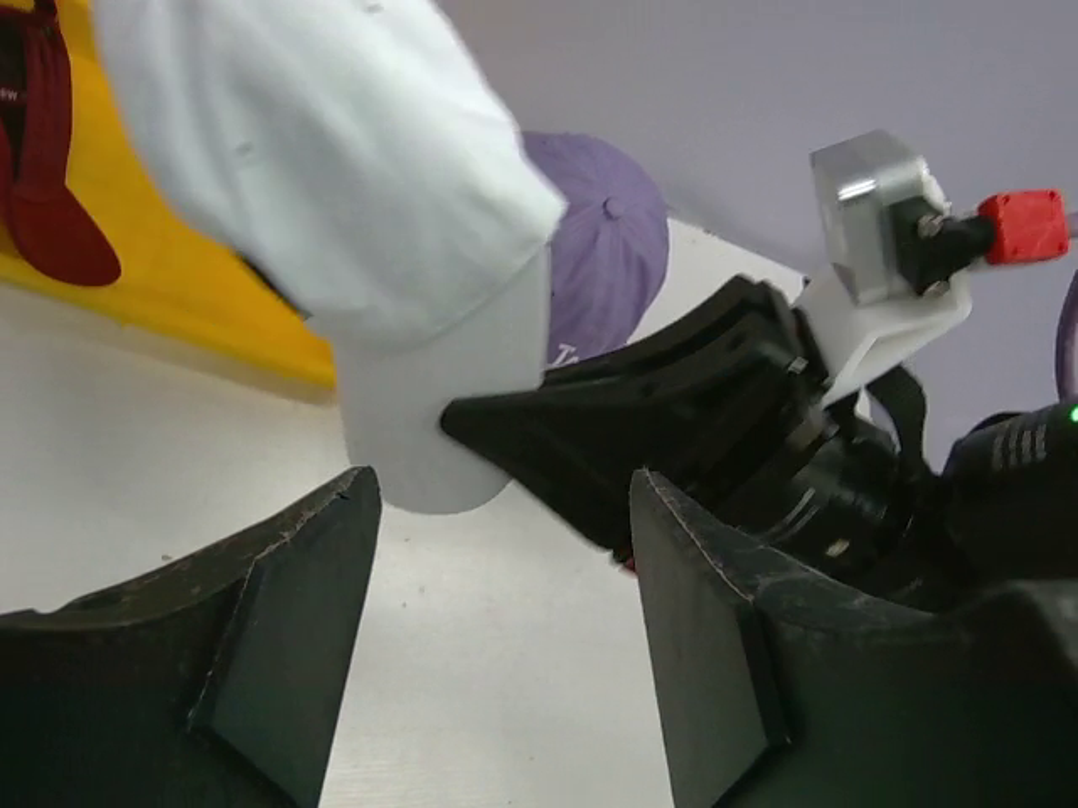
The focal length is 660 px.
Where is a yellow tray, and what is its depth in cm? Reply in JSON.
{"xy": [186, 290], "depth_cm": 54.9}
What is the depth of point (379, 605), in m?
0.552
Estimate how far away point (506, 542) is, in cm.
62.2
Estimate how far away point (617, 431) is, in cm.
22.6
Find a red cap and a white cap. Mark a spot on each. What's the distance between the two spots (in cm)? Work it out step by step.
Red cap: pixel (61, 243), depth ≈ 46.1 cm
White cap: pixel (330, 135), depth ≈ 19.4 cm
Gap across the image ≈ 27.3 cm
Depth gap = 46.1 − 19.4 = 26.7 cm
Distance = √(gap across the image² + depth gap²) = √(27.3² + 26.7²) = 38.2 cm
